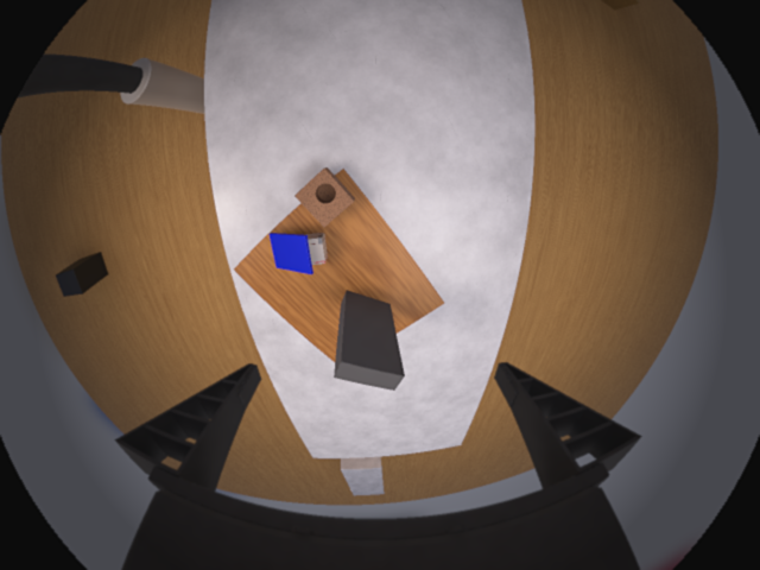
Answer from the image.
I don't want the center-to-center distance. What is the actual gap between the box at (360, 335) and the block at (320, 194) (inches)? 4.7 inches
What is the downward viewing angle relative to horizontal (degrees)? 62°
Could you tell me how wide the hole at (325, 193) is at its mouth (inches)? 1.1 inches
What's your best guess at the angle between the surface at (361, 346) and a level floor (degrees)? 90°
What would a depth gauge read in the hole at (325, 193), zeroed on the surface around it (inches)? 0.9 inches
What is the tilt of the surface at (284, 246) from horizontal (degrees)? 30°
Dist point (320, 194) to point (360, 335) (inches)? 8.1 inches
